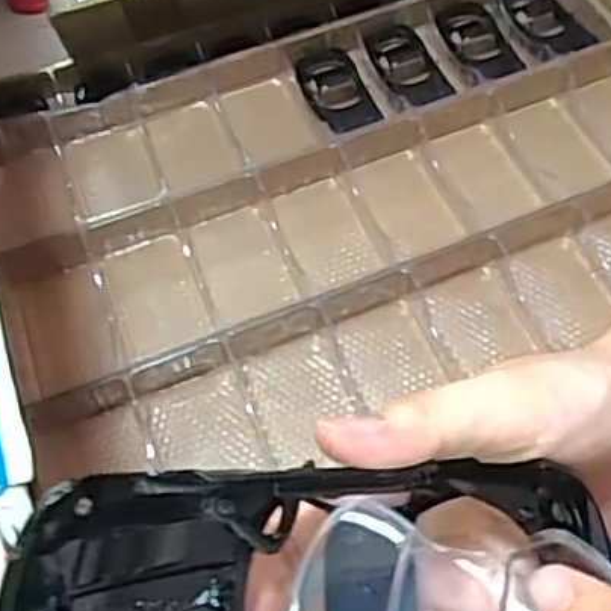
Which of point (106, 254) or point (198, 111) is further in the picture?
point (198, 111)

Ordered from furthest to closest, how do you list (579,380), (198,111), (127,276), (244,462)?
(198,111), (127,276), (244,462), (579,380)

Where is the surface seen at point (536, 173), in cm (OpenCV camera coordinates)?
(21.9, -12.6, 80.5)

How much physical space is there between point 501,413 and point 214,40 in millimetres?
874

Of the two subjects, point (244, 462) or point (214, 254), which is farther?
point (214, 254)

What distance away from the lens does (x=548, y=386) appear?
213 mm

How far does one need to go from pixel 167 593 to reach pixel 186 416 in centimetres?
50.7

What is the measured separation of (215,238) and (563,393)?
23.94 inches

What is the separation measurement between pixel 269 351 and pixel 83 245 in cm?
19.8

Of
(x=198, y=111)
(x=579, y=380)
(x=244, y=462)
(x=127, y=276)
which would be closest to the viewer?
(x=579, y=380)

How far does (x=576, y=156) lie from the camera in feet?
2.907

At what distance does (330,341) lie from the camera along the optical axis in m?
0.731

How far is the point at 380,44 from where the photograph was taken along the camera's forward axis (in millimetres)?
895

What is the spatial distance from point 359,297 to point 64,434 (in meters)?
0.261

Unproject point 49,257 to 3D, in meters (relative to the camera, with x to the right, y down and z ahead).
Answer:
(-0.225, -0.043, 0.767)

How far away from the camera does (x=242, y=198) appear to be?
802mm

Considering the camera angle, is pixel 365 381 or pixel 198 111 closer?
pixel 365 381

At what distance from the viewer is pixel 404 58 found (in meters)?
0.891

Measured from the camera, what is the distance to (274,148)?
3.179 ft

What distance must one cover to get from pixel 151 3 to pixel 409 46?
0.271 meters

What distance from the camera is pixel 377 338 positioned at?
0.734m

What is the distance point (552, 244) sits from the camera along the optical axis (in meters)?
0.776

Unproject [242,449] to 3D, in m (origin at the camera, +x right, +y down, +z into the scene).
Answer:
(-0.048, 0.111, 0.686)
